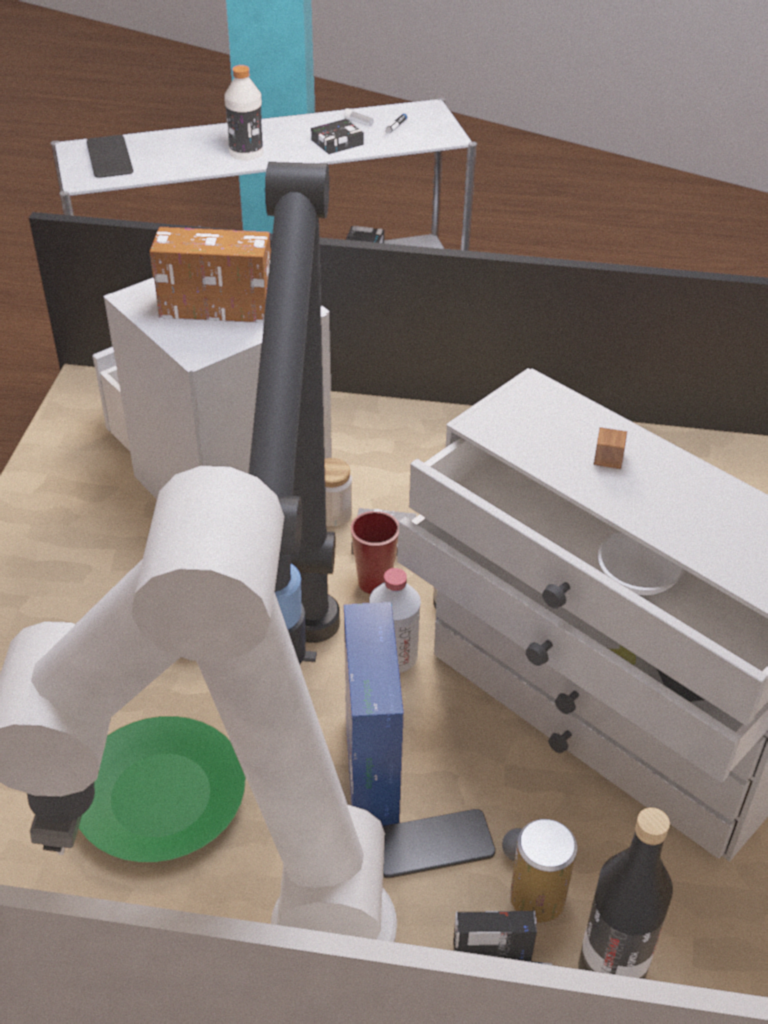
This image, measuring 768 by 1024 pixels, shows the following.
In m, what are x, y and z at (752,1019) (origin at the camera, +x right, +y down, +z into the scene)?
(0.318, 0.438, 1.069)

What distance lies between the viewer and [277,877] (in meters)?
1.485

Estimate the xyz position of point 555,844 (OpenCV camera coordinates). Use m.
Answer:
(0.192, 0.371, 1.383)

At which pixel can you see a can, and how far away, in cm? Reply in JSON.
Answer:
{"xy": [543, 869], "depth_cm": 136.4}

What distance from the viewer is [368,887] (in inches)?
51.13

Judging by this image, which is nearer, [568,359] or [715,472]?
[715,472]

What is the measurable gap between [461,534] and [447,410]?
0.746 metres

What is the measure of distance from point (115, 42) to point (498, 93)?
5.584ft

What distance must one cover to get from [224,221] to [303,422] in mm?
2776

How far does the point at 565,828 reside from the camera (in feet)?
4.587

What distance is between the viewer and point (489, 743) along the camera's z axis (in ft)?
5.355

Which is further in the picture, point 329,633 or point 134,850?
point 329,633

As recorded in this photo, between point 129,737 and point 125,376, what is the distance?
55.2cm

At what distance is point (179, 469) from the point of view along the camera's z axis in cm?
183.4

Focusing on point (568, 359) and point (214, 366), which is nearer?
point (214, 366)

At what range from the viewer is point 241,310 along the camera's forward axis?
5.648 feet

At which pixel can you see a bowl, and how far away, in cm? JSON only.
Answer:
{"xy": [636, 565], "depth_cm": 140.5}

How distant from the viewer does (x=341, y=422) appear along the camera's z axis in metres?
2.121

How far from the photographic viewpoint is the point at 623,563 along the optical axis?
4.616 ft
